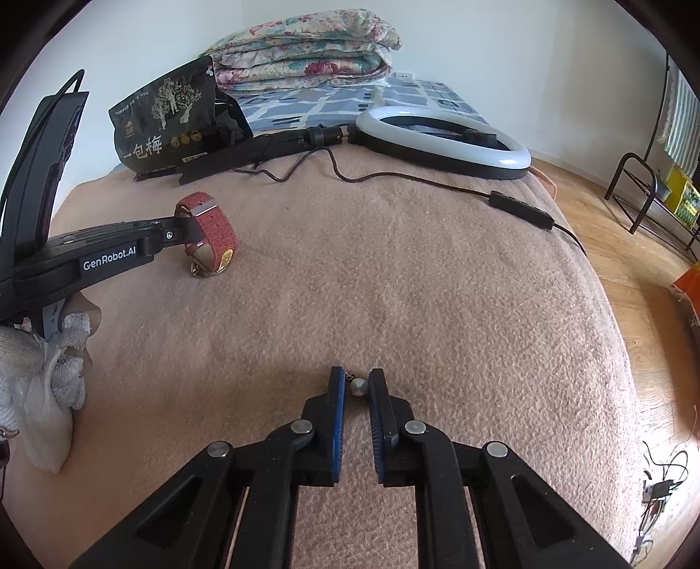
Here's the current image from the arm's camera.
If I'm looking through this camera, how far away is pixel 145,311? -> The camera is 15.4 cm from pixel 145,311.
From the camera's point of view, is pixel 355,240 more than 34 cm away? Write 1 for yes and 0 for no. -> 0
quick q: pixel 221,317 farther from cam than pixel 404,426? Write 1 for yes and 0 for no. -> 1
For this image, determine the depth of pixel 360,272. -> That's 16.8 cm.
How far into the scene is pixel 155,447, counting from the camera? -> 10.1 cm or so.
Is the camera more than 40 cm away from pixel 450,147? Write 1 for yes and 0 for no. -> 0
